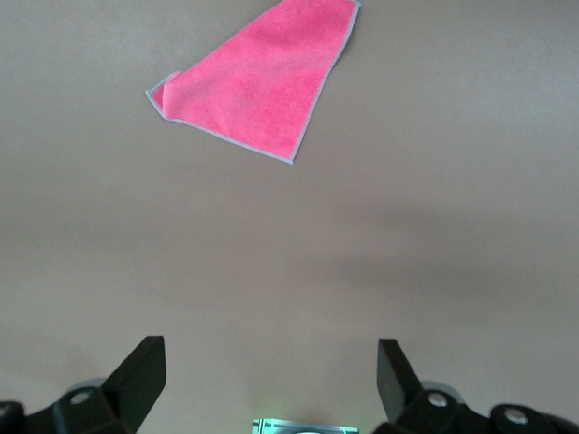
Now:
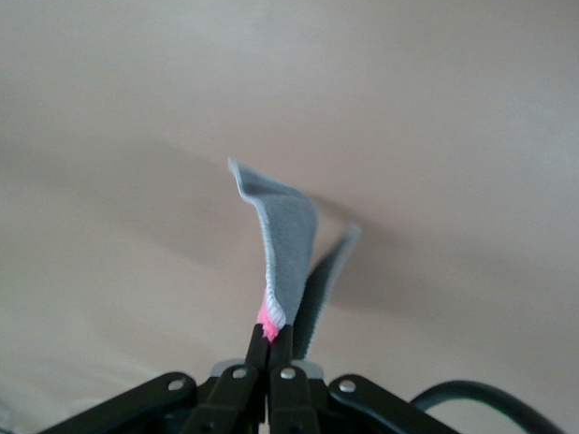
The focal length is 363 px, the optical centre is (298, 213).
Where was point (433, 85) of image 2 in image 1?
[189, 37]
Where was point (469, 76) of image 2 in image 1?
[219, 20]
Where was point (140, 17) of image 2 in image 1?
out of view
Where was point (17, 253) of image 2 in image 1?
out of view
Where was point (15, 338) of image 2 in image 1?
out of view
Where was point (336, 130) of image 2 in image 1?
[115, 101]
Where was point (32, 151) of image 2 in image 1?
out of view
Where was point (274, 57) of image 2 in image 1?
[33, 43]
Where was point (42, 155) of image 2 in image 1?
out of view
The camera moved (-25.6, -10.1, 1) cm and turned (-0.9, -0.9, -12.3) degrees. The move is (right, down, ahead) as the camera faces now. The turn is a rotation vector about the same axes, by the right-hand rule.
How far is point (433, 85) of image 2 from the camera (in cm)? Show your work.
Same point in image 1: (189, 37)
Lens distortion: small
With the camera's turn undone = (189, 37) rotated by (0.9, 0.9, 12.3) degrees = (235, 12)
Parallax in x = 235 − 433 = -198 px
Pixels from centre = 235 − 298 = -63 px
Depth = (focal length × move right − pixels from centre × move ahead) ÷ parallax = (363 × (-25.6) − (-63) × 1) ÷ (-198) = (-9292.8 − (-63)) ÷ (-198) = -9229.8 ÷ (-198) = 46.6 cm
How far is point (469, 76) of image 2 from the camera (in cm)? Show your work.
Same point in image 1: (219, 20)
Lens distortion: small
With the camera's turn undone = (219, 20) rotated by (0.9, 0.9, 12.3) degrees = (268, 1)
Parallax in x = 268 − 469 = -201 px
Pixels from centre = 268 − 298 = -30 px
Depth = (focal length × move right − pixels from centre × move ahead) ÷ parallax = (363 × (-25.6) − (-30) × 1) ÷ (-201) = (-9292.8 − (-30)) ÷ (-201) = -9262.8 ÷ (-201) = 46.1 cm
